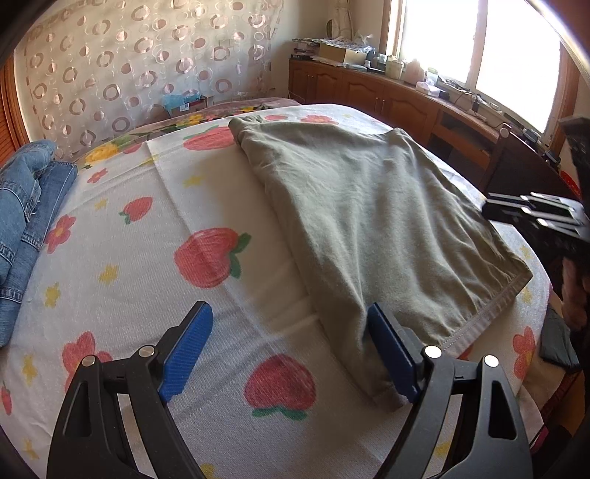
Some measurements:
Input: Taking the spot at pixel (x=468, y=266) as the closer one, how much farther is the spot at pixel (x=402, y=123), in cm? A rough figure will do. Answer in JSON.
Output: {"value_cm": 97}
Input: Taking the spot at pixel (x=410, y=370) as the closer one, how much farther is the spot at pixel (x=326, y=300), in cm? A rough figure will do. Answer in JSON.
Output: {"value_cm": 6}
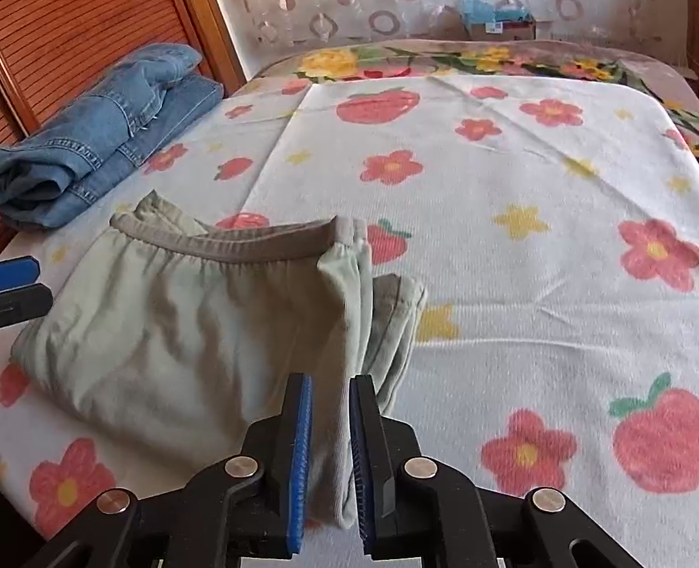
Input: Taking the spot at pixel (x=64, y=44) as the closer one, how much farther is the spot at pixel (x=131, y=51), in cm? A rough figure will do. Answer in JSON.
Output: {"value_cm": 21}
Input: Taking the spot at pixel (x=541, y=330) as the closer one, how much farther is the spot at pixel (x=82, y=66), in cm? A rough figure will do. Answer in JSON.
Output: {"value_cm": 65}
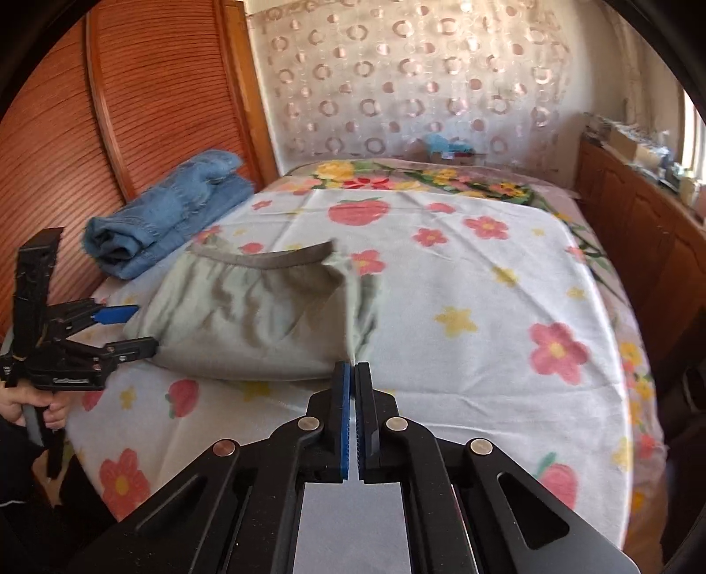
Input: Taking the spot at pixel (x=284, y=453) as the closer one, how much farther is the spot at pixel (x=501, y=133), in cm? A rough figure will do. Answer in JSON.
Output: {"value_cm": 139}
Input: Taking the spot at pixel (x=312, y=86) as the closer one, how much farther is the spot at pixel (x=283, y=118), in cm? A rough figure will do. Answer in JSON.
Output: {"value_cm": 26}
